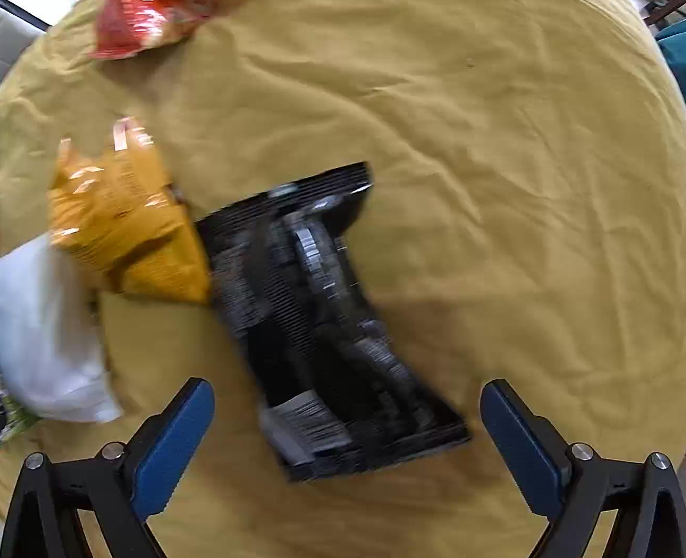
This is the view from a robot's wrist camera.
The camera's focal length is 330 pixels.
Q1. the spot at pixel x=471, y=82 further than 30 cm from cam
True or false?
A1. False

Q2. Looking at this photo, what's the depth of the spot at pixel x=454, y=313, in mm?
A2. 151 mm

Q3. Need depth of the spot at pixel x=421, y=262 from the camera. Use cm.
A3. 15.3 cm

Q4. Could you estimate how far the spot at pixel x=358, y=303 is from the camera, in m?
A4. 0.119 m

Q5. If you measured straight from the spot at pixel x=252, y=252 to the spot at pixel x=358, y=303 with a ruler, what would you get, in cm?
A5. 4.4 cm

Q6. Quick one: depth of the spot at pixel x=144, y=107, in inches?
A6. 6.8 in

